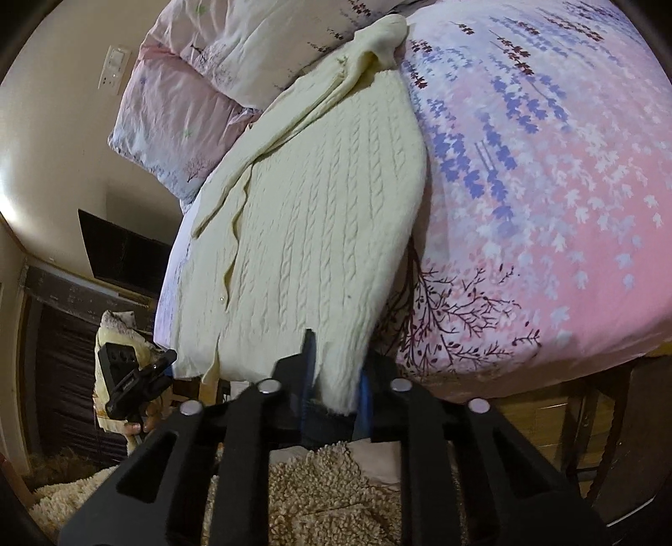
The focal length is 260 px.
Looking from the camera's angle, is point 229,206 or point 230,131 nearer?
point 229,206

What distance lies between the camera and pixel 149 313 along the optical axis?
168.2cm

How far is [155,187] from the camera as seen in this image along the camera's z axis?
0.89 m

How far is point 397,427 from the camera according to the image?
6.6 cm

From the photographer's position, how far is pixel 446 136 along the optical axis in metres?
0.12

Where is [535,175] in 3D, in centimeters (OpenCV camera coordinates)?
(8.9, -4.4, 8.3)

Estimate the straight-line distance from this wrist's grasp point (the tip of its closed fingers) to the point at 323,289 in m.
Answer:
0.03

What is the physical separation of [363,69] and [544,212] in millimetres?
207

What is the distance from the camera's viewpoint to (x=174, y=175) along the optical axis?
60.4 centimetres

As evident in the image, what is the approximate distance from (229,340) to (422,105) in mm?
251

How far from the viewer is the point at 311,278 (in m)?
0.15

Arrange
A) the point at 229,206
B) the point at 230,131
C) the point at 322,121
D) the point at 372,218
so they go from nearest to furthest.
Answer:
the point at 372,218 → the point at 322,121 → the point at 229,206 → the point at 230,131

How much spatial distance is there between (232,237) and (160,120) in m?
0.49

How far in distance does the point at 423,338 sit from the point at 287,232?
13.2 centimetres

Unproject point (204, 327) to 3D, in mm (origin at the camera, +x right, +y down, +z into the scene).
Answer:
(-160, 65, 282)

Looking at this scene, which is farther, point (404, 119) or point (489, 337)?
point (404, 119)

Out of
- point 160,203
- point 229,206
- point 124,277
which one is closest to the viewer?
point 229,206

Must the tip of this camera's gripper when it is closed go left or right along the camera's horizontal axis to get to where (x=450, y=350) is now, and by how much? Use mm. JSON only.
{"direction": "right", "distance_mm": 45}

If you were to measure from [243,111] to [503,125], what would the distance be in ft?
1.80

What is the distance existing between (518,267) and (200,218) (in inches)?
19.49

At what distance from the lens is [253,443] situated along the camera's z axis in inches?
2.09

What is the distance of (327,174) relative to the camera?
18.3 centimetres

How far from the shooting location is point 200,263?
1.183 ft

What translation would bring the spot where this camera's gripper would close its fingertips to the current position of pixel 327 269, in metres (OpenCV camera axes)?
(-0.005, -0.039, 0.017)

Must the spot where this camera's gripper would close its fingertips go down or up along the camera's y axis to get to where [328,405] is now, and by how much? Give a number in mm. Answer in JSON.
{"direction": "down", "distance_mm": 24}

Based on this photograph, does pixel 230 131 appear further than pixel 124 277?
No

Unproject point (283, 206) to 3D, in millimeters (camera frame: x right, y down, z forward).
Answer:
(-45, -59, 215)
